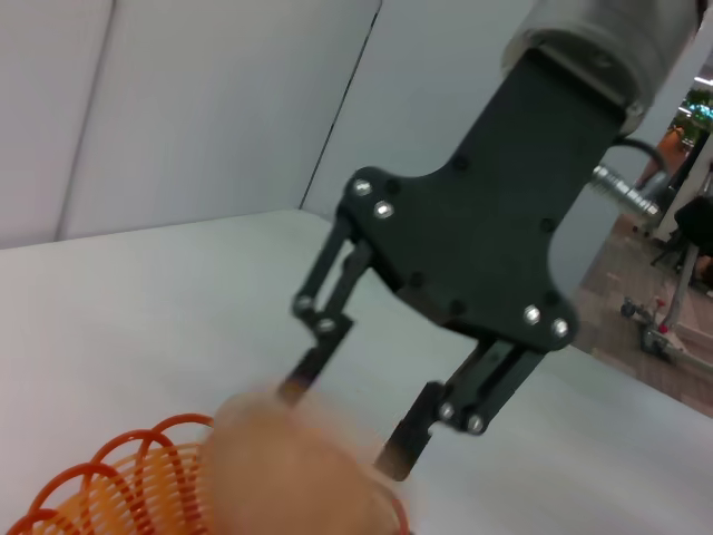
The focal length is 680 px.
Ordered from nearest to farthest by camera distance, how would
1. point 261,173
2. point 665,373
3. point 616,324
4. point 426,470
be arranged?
1. point 426,470
2. point 261,173
3. point 665,373
4. point 616,324

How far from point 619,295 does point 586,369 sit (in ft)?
10.383

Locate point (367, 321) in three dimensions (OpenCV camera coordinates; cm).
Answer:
(1.6, 4.4, 58.9)

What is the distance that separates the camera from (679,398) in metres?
2.449

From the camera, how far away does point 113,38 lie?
0.468 meters

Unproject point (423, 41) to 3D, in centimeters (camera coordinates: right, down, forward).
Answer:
(8.4, -25.9, 77.1)

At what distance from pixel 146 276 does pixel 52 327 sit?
4.45 inches

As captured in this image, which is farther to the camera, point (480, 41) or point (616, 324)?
point (616, 324)

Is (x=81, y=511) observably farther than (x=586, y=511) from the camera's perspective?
No

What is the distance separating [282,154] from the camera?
0.744 metres

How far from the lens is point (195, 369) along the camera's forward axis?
41.4 cm

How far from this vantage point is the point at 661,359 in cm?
282.2

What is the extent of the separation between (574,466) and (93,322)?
34.1 cm

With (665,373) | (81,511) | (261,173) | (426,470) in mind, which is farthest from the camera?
(665,373)

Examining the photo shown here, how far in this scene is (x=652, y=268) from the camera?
419.4 centimetres

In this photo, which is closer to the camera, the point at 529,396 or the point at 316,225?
the point at 529,396

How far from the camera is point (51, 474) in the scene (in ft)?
0.967

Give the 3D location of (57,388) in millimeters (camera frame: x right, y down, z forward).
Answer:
(-148, 60, 348)

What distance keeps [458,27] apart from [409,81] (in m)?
0.078

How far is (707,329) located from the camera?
10.887 ft

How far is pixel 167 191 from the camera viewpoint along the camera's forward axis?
1.963 feet

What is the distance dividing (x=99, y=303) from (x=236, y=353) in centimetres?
9.4

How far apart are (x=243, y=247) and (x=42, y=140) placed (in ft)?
0.722
